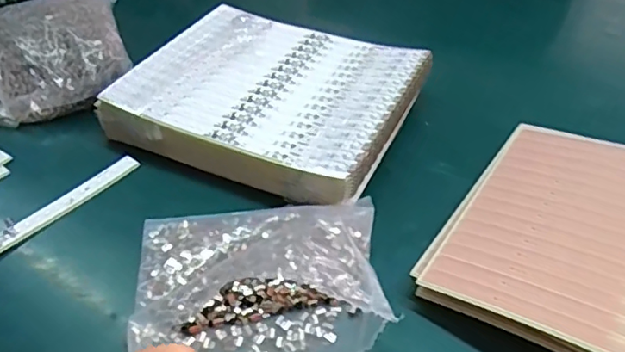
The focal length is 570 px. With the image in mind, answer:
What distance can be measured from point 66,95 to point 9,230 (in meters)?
0.191

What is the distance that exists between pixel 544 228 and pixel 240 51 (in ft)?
1.278

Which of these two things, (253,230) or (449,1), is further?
(449,1)

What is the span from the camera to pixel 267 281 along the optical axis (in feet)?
1.547

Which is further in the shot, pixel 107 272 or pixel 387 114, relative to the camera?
pixel 387 114

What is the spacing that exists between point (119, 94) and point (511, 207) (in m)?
0.403

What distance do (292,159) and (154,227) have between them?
142mm

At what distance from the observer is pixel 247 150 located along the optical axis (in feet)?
1.781

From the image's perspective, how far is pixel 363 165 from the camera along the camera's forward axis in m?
0.529

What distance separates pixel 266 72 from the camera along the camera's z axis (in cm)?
64.8

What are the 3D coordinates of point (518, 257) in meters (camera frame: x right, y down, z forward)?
(0.164, 0.065, 0.468)

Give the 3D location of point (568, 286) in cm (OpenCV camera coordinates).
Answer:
(19.1, 8.3, 44.1)

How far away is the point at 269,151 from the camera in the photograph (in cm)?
53.9

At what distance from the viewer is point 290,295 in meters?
0.467

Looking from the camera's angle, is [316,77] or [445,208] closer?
[445,208]

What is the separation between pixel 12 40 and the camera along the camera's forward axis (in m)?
0.657

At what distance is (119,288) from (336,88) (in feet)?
1.009

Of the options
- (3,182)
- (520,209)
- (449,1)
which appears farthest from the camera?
(449,1)

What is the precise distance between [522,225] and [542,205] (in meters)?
0.034

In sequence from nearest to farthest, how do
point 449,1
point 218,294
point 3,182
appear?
1. point 218,294
2. point 3,182
3. point 449,1

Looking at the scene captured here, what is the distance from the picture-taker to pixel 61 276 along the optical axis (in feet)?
1.586

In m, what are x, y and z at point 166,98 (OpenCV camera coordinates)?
(-0.155, -0.083, 0.599)

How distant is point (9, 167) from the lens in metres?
0.590
